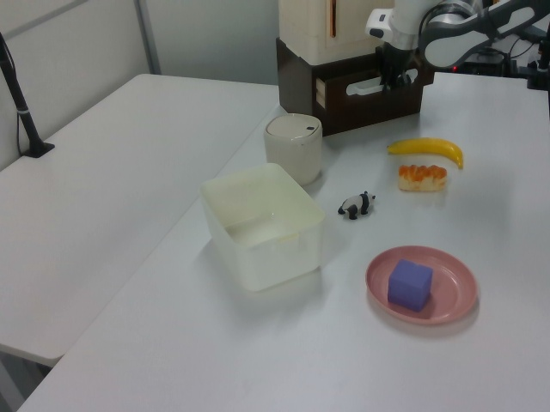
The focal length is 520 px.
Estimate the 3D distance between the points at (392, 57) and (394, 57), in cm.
0.4
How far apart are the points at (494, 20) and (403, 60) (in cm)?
28.1
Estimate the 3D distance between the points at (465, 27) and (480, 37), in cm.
3.4
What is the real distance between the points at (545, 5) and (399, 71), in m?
0.382
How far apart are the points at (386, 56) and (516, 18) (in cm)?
33.5
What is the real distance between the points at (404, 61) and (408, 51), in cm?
2.5
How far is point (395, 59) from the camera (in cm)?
121.3
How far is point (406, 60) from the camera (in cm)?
121.7
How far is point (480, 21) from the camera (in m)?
0.964
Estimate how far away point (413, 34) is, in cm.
113.2
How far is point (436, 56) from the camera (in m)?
1.039
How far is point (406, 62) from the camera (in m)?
1.222
